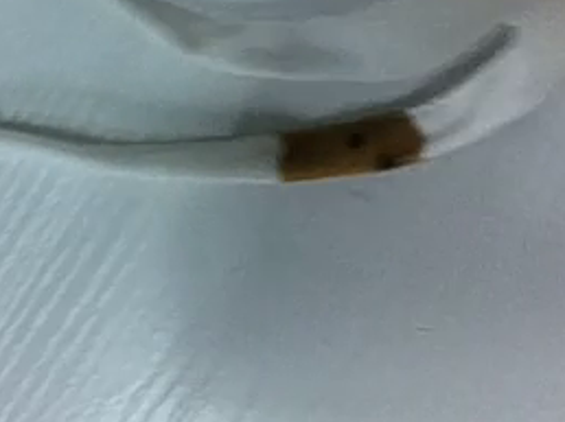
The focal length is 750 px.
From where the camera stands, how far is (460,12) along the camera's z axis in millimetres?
159

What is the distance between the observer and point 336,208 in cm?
16.5

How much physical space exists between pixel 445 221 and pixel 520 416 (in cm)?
5.0

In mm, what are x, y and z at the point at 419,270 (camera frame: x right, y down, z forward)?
(30, 13, 165)

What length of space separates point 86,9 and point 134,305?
0.069 metres

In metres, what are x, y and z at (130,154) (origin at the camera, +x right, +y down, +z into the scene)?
(-0.034, -0.013, 0.167)

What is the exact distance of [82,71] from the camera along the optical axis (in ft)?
0.546

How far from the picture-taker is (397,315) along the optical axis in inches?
6.56

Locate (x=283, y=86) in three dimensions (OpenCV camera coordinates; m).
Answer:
(0.000, -0.027, 0.164)

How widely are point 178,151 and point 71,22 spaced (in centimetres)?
4.0

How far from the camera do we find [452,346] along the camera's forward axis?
0.546 ft

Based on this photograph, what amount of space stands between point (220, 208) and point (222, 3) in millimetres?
46

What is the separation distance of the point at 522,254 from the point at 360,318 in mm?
39

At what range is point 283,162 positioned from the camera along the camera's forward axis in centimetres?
16.4

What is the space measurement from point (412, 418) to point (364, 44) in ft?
0.280

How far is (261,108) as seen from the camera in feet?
0.539

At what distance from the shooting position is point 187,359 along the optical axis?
0.560ft

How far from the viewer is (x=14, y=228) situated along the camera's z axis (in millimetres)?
171
